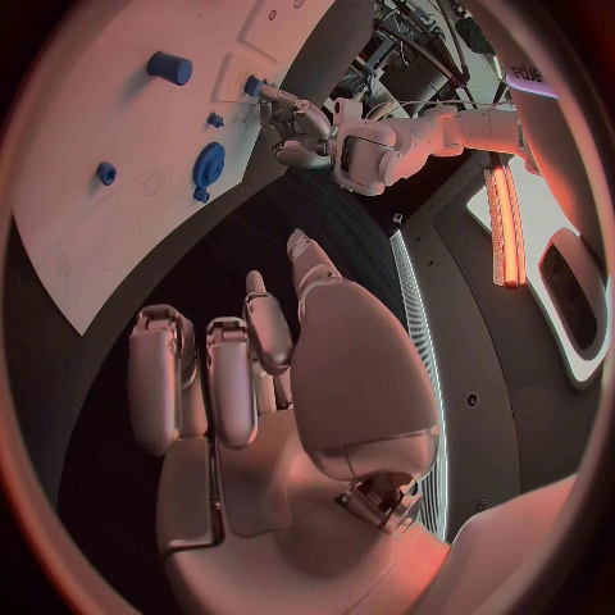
Please compute the straight-line distance between the gear at (x=208, y=165) and the spot at (x=355, y=251). No need to be exact.
Answer: 1.49 m
Estimate the real-world distance between the spot at (x=253, y=118) and the spot at (x=442, y=192). No need to be exact.
Answer: 3.36 m
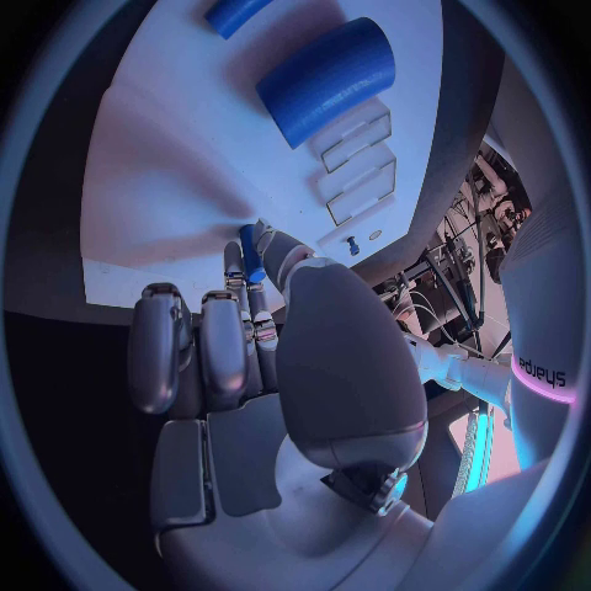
Please compute the straight-line distance between the small blue peg at (x=251, y=255) and the spot at (x=228, y=174). No need to be exact.
Answer: 0.05 m
Estimate the real-world distance between the spot at (x=223, y=156) and the spot at (x=385, y=193). No need to be exact.
Answer: 0.14 m
